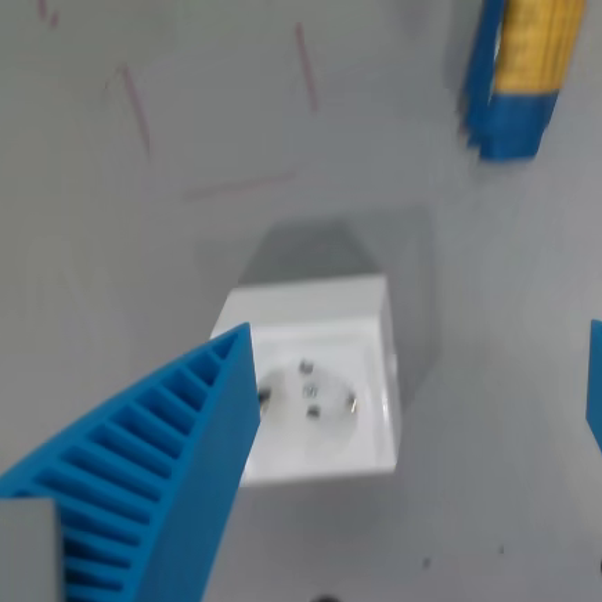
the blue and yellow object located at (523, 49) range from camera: 0.272 meters
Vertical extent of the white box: 0.050 meters
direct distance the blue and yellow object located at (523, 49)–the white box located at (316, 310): 0.116 meters
